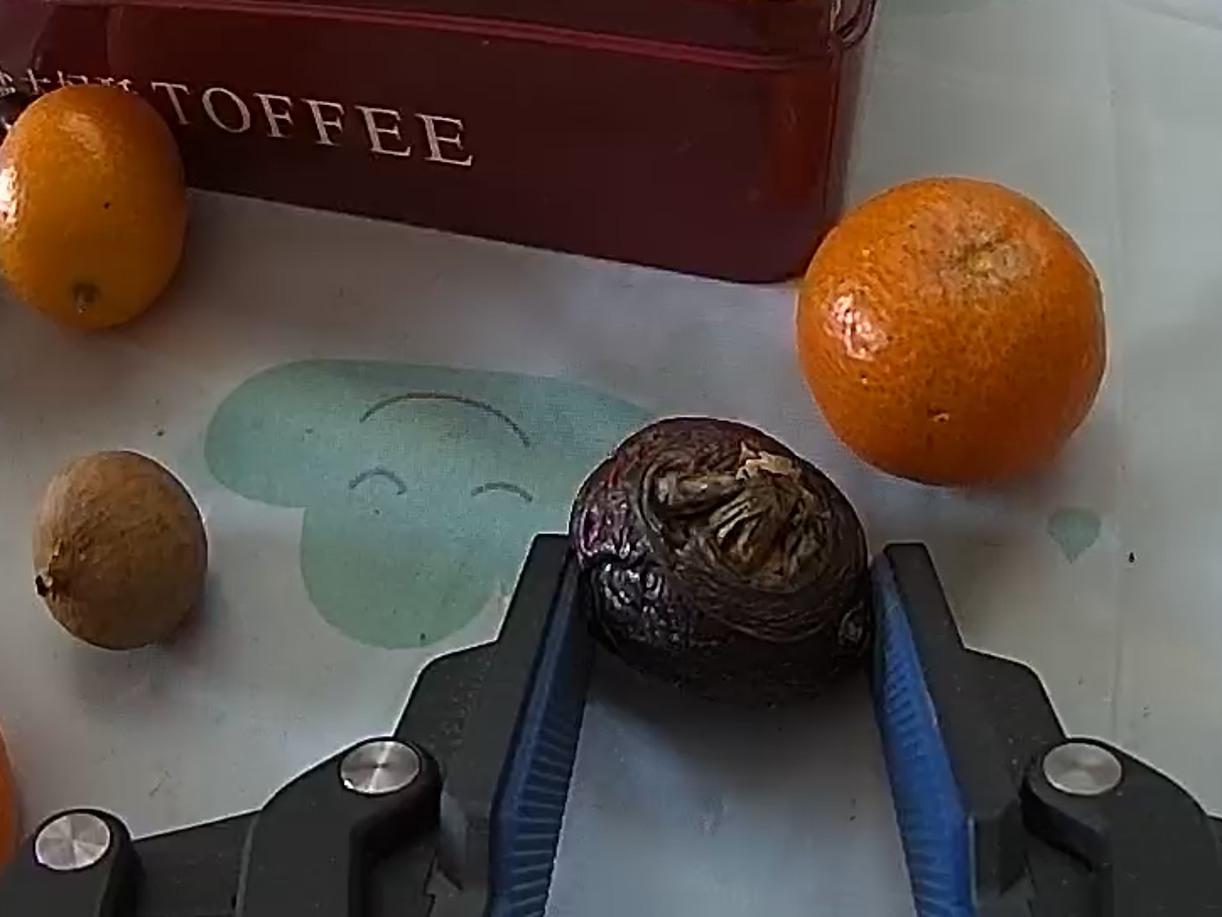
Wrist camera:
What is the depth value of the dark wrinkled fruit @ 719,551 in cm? 10.6
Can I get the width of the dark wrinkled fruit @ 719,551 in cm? 3.2
